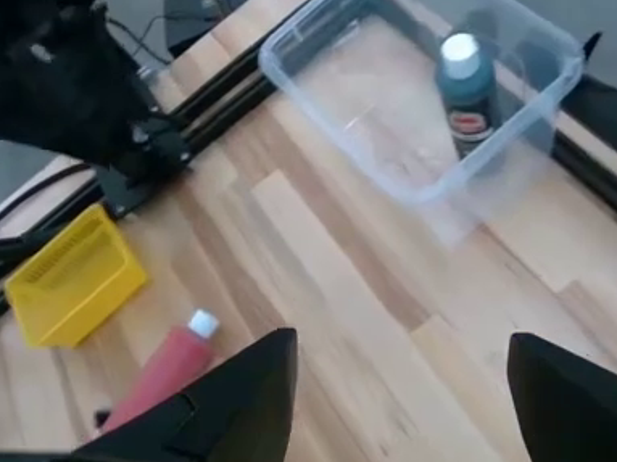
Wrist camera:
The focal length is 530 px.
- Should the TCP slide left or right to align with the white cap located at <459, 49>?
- right
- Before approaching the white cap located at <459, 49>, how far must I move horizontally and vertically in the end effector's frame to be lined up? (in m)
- right: 0.070 m, then up: 0.069 m
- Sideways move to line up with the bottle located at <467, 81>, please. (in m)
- right: 0.080 m
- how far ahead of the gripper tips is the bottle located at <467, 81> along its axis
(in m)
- 0.357 m
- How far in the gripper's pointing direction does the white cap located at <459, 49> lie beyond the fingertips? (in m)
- 0.349 m
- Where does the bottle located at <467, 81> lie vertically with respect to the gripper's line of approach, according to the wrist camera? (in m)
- up: 0.045 m
